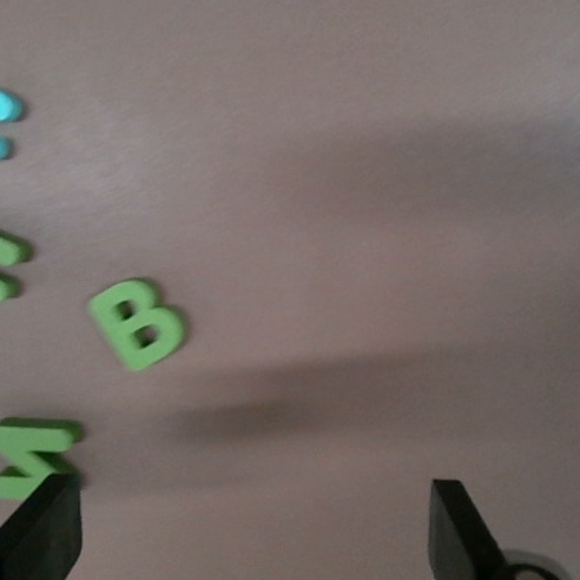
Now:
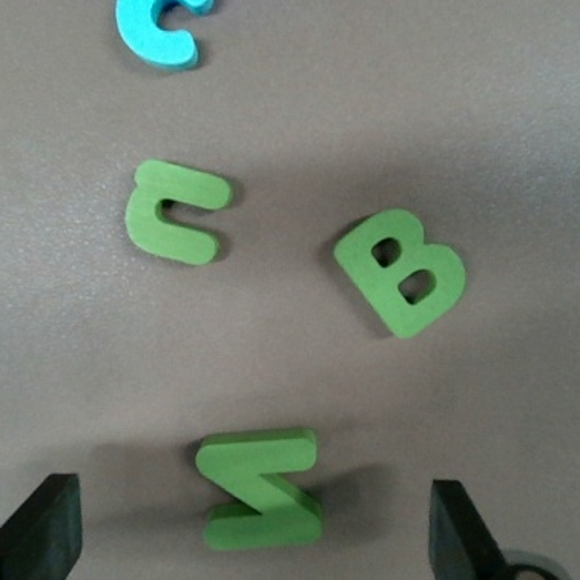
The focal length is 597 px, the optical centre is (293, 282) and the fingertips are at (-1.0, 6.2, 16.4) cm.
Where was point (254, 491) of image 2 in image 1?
[25, 461]
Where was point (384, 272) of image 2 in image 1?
[123, 323]
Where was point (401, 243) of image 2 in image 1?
[137, 304]
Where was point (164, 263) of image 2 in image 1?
out of view
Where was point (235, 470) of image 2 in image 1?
[12, 445]
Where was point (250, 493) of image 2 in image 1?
[22, 462]
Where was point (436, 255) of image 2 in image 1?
[161, 316]
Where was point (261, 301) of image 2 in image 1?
[40, 330]
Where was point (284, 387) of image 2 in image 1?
[54, 391]
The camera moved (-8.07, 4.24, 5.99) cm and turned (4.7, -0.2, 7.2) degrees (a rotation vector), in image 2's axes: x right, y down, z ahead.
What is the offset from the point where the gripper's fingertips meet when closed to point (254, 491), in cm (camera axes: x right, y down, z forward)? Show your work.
Same point in image 1: (25, 461)
Lens distortion: small
With the camera's turn undone = (25, 461) rotated by (-4.7, 0.2, -7.2) degrees = (48, 549)
Parallax in x = 48 − 254 = -206 px
Pixels from centre = 48 − 293 = -245 px
Depth = (focal length × move right − pixels from centre × move ahead) ÷ parallax = (597 × (-8.07) − (-245) × 5.99) ÷ (-206) = (-4817.79 − (-1467.55)) ÷ (-206) = -3350.24 ÷ (-206) = 16.3 cm
Right of the camera = (x − centre x) × depth ÷ focal length = (254 − 293) × 16.3 ÷ 597 = -1.1 cm
Down from the camera = (y − centre y) × depth ÷ focal length = (491 − 282) × 16.3 ÷ 597 = 5.7 cm
From the fingertips = (right, down, depth) − fingertips = (-1.1, 5.7, 16.3) − (-1.0, 6.2, 16.4) = (-0.1, -0.5, -0.1) cm
Between the fingers? yes
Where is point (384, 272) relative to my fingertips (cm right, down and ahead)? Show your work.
Same point in image 1: (123, 323)
Lens distortion: small
With the camera's turn undone = (123, 323) rotated by (-4.7, 0.2, -7.2) degrees = (133, 394)
Parallax in x = 133 − 384 = -251 px
Pixels from centre = 133 − 293 = -160 px
Depth = (focal length × move right − pixels from centre × move ahead) ÷ parallax = (597 × (-8.07) − (-160) × 5.99) ÷ (-251) = (-4817.79 − (-958.4)) ÷ (-251) = -3859.39 ÷ (-251) = 15.4 cm
Right of the camera = (x − centre x) × depth ÷ focal length = (384 − 293) × 15.4 ÷ 597 = 2.3 cm
Down from the camera = (y − centre y) × depth ÷ focal length = (272 − 282) × 15.4 ÷ 597 = -0.3 cm
From the fingertips = (right, down, depth) − fingertips = (2.3, -0.3, 15.4) − (-1.0, 6.2, 16.4) = (3.3, -6.5, -1.0) cm
Between the fingers? no
